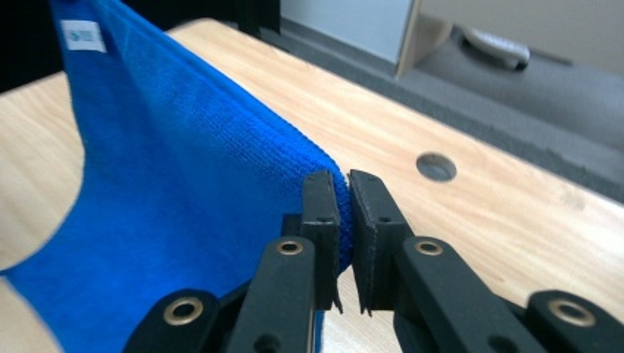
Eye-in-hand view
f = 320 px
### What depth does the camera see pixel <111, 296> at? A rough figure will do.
0.28 meters

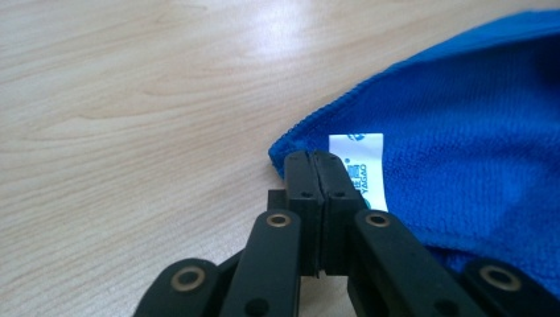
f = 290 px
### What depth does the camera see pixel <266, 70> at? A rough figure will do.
0.15 meters

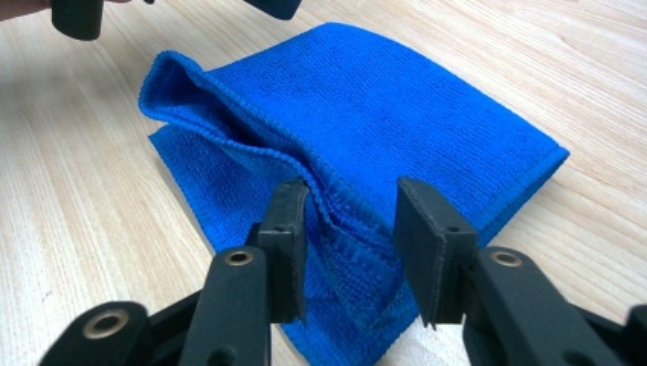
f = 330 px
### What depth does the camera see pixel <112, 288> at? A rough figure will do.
0.15 meters

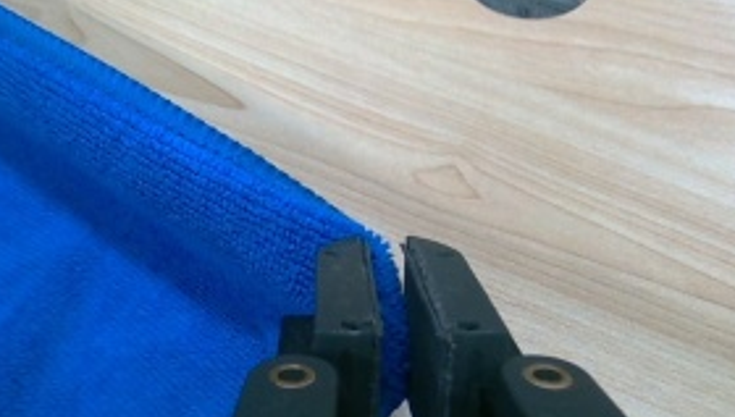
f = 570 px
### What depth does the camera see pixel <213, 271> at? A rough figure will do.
0.16 meters

